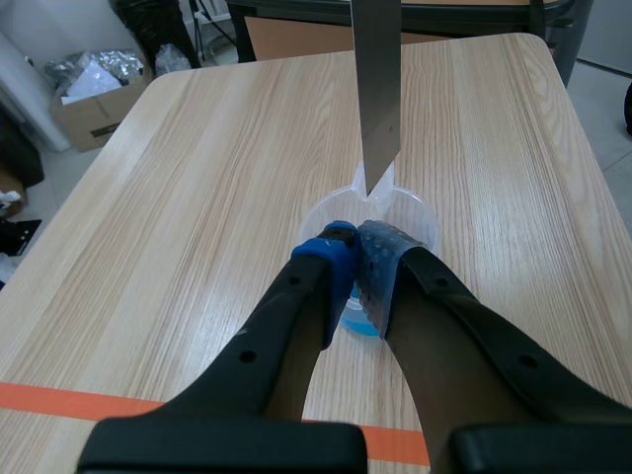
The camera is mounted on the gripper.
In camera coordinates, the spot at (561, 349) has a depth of 27.3 cm.
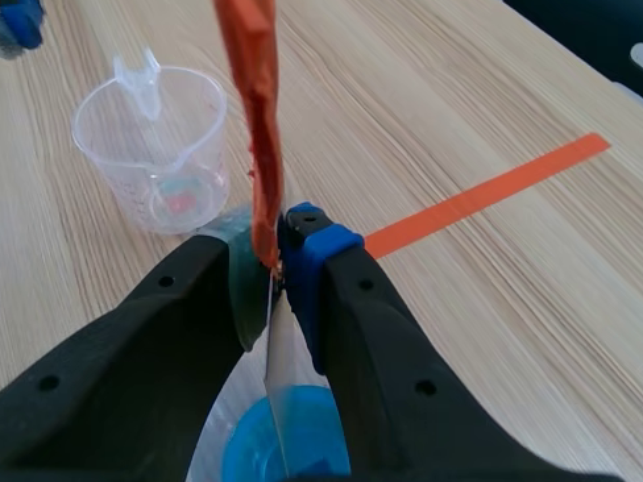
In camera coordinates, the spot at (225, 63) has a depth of 48.3 cm.
